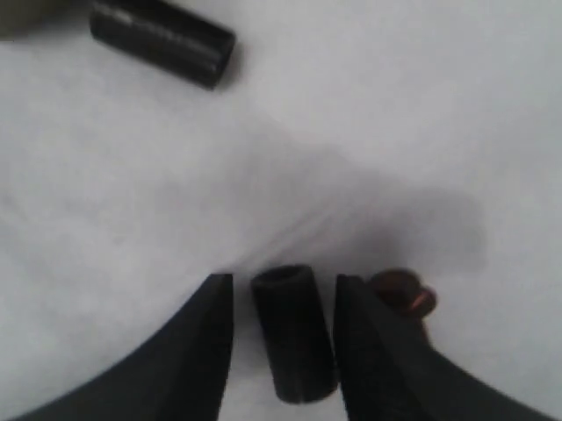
A gripper closing on the black sleeve needs an opening of about 0.017 meters.
Seen from the camera, the white cloth lies at a depth of 0.129 meters.
The black sleeve sits 0.112 meters from the camera.
